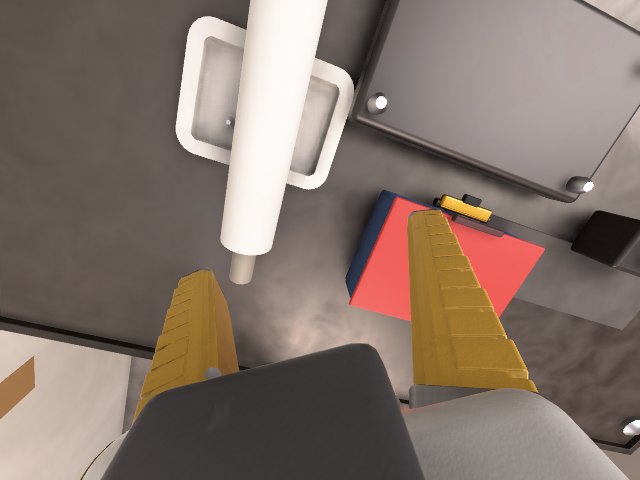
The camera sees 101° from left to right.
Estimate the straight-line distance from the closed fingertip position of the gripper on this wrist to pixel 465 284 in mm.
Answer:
98

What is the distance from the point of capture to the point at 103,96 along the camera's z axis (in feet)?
0.90

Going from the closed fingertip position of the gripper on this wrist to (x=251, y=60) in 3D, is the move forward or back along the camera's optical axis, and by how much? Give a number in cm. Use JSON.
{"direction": "forward", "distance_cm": 3.3}

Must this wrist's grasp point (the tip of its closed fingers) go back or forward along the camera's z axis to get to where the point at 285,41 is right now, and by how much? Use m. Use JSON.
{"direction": "forward", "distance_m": 0.023}

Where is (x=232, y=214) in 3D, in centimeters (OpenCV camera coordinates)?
(-8.4, -2.5, 25.6)

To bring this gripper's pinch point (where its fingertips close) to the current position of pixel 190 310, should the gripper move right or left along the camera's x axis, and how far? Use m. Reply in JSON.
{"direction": "left", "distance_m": 0.053}

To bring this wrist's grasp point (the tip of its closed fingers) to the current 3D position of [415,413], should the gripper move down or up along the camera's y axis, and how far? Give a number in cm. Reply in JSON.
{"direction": "down", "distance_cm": 1.7}

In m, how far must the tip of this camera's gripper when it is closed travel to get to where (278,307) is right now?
0.23

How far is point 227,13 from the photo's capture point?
255 mm

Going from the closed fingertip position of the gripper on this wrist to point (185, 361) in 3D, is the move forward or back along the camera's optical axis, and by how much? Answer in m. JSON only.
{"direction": "back", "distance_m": 0.082}

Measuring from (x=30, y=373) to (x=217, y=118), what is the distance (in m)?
0.95

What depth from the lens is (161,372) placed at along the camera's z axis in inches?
3.35

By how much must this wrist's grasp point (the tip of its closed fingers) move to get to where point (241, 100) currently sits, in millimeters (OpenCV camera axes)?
(-60, -126, 49)

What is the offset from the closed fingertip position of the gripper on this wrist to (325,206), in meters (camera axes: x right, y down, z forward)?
(0.011, -0.054, 0.160)

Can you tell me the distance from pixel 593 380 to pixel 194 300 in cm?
67.5

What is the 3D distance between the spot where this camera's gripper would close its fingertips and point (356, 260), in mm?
176

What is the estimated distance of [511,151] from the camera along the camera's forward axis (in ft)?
0.91

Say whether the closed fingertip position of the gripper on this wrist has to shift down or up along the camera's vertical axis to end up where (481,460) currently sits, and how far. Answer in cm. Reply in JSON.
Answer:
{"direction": "down", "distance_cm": 1.8}

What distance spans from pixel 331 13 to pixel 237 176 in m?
0.19

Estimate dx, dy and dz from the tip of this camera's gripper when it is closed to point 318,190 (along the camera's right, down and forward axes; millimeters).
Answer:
(2, -72, 152)
